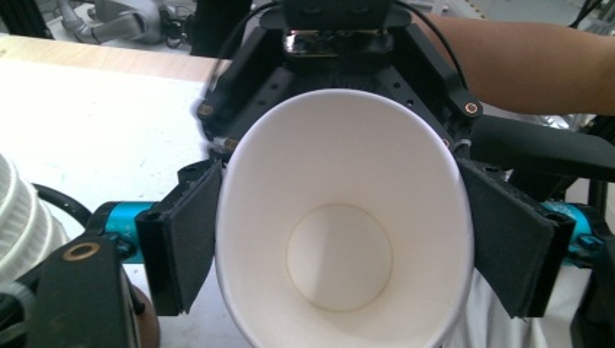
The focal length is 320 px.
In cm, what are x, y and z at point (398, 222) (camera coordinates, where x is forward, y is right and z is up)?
(10.7, 3.1, -1.7)

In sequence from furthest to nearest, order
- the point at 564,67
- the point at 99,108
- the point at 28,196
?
1. the point at 99,108
2. the point at 564,67
3. the point at 28,196

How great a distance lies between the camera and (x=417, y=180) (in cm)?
9.8

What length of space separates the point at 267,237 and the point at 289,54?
0.270ft

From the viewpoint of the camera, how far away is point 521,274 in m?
0.07

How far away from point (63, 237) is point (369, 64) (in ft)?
0.53

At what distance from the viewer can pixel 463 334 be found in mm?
257

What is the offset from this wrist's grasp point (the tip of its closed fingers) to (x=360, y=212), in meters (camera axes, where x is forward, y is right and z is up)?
(0.003, 0.010, -0.007)

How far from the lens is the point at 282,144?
0.10m

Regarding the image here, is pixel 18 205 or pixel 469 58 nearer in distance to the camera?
pixel 18 205

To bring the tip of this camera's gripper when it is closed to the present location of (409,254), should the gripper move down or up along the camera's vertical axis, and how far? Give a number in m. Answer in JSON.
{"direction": "down", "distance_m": 0.018}

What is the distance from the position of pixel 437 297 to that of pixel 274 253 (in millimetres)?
51

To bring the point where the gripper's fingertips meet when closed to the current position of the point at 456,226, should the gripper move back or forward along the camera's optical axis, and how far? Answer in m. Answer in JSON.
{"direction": "back", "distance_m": 0.023}

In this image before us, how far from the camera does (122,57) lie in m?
0.51

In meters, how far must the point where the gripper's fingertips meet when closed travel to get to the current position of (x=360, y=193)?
0.009

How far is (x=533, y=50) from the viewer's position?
25.5 cm

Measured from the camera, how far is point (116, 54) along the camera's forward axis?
0.51m

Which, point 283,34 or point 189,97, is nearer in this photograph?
point 283,34

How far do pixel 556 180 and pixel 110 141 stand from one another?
529mm

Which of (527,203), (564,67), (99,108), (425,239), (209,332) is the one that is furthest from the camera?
(99,108)

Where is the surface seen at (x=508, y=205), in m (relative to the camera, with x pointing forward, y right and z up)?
(0.075, 0.048, -0.008)

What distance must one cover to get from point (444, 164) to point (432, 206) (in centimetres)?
1.3

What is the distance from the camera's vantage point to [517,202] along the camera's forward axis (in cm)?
7.3

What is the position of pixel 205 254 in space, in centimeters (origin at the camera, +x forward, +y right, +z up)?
(8.3, -2.7, -2.1)

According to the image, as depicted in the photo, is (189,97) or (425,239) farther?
(189,97)

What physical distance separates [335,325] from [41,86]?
20.22 inches

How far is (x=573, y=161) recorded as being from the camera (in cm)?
34.5
